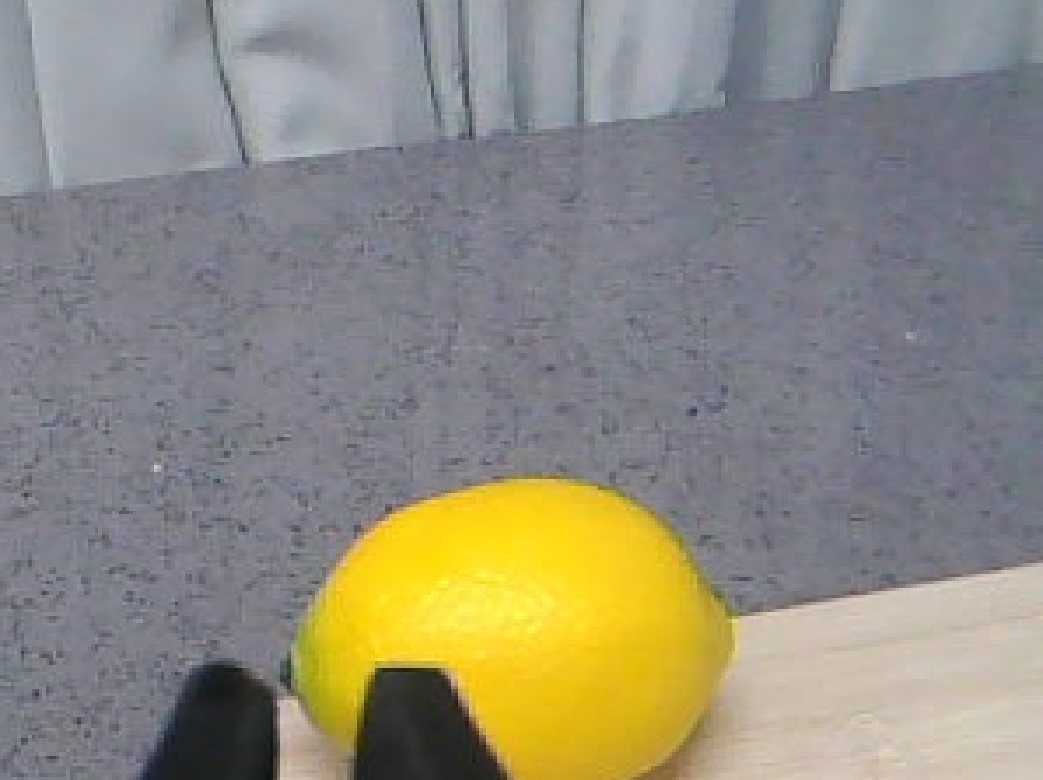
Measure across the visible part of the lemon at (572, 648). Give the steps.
Real size ~ 8.1 cm
Opposite edges: (327, 578), (717, 690)
Size in the image = sqrt((717 - 327)**2 + (690 - 578)**2) = 406 px
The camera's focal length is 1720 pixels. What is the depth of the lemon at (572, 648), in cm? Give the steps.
Distance from the camera = focal length * real size / size in the image = 1720 * 8.1 / 406 = 34.3 cm
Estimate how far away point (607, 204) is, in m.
0.650
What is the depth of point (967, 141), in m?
0.691
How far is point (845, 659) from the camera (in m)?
0.402
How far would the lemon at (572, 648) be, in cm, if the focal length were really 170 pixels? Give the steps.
Distance from the camera = focal length * real size / size in the image = 170 * 8.1 / 406 = 3.4 cm
